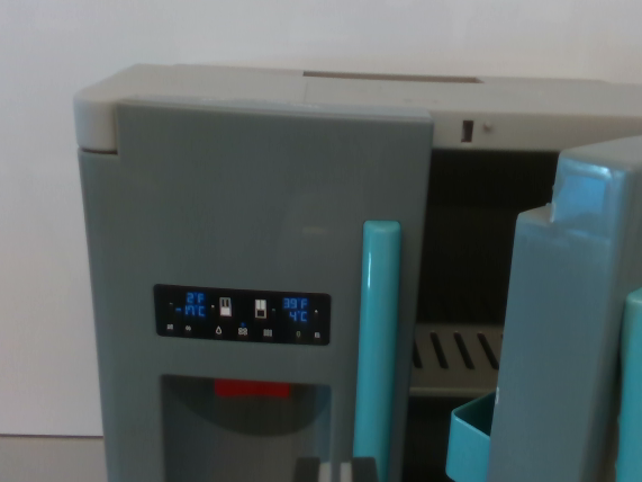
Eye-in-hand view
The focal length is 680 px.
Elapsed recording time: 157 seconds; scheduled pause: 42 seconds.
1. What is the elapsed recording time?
The elapsed recording time is 157 seconds.
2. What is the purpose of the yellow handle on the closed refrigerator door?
The handle is teal, not yellow; it is for opening the door.
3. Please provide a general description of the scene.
The image shows a grey toy-like refrigerator with teal handles standing before a pale wall. Its left door is closed and bears a control panel above a recessed dispenser, while its right door stands open. The dark interior contains a slotted shelf, and the tips of a gripper are visible at the bottom edge.
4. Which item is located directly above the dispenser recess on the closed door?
The black display panel.
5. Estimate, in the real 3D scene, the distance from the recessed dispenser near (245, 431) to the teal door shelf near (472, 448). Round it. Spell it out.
fourteen centimetres
